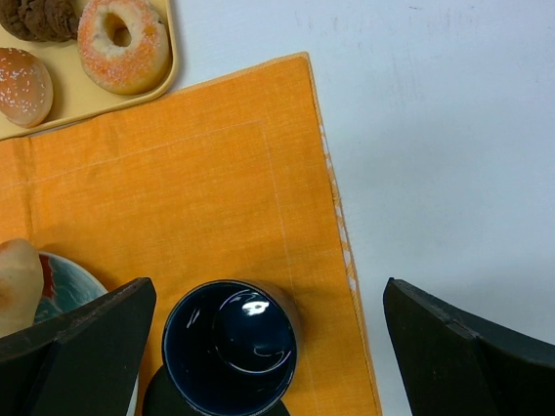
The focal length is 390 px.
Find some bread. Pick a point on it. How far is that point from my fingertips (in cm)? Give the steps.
Where the fingertips would meet: pixel (266, 286), depth ≈ 14.9 cm
Bread: pixel (19, 82), depth ≈ 34.1 cm
Forward = object depth - fingertip depth = 34.1 - 14.9 = 19.2 cm
Right of the fingertips ≈ -22.2 cm
Down from the fingertips ≈ -15.6 cm
Total distance = sqrt(forward^2 + right^2 + down^2) = sqrt(19.2^2 + (-22.2)^2 + (-15.6)^2) = 33.2 cm
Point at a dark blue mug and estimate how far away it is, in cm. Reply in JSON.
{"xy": [232, 334], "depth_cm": 31.8}
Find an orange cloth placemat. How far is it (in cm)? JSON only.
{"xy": [192, 187], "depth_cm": 34.2}
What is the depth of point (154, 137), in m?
0.354
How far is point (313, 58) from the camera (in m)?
0.336
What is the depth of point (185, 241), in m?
0.337
